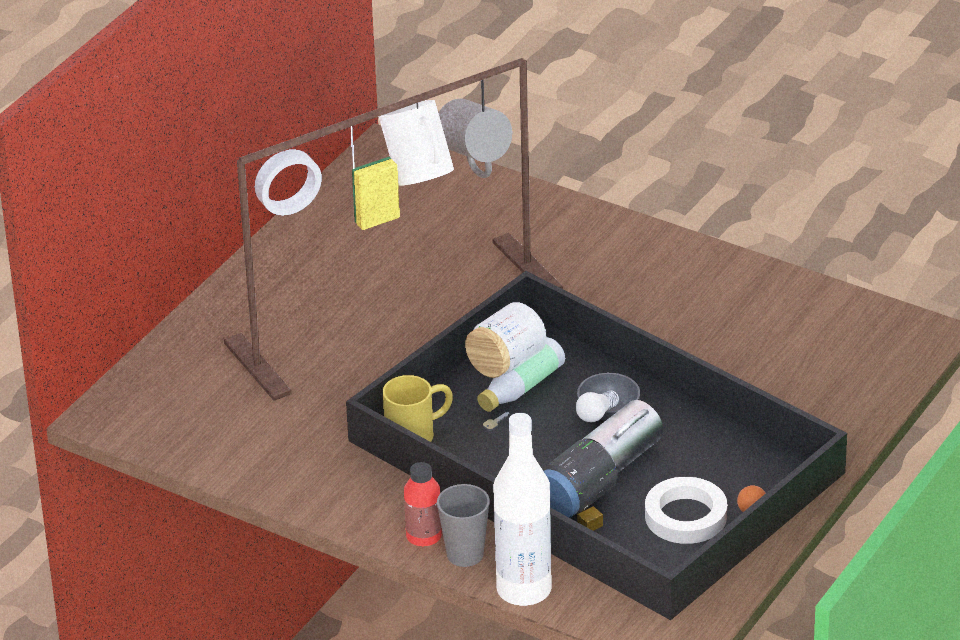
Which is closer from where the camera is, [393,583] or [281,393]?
[281,393]

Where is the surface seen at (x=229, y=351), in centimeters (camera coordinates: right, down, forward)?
(-37.6, 4.7, 547.1)

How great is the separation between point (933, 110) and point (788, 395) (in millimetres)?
2205

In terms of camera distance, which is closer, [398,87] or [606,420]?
[606,420]

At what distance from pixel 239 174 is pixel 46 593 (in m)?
1.406

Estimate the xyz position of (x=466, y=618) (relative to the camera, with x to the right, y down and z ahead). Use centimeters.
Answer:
(-2.3, 51.5, 628.5)

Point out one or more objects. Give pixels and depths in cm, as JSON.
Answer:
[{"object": "mug", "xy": [417, 142], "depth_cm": 532.5}, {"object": "jar", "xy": [506, 340], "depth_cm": 527.8}]

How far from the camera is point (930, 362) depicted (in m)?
5.409

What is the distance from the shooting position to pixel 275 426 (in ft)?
17.489

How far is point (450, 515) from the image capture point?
501.7cm

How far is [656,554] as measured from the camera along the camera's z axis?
16.686ft

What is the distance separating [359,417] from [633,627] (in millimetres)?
549

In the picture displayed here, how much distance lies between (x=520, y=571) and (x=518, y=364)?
0.432 m

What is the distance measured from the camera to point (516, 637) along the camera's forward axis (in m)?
6.244

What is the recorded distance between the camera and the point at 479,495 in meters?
5.063

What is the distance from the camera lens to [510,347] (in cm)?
527.9

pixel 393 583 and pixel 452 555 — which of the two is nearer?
pixel 452 555

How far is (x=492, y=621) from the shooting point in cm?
627.7
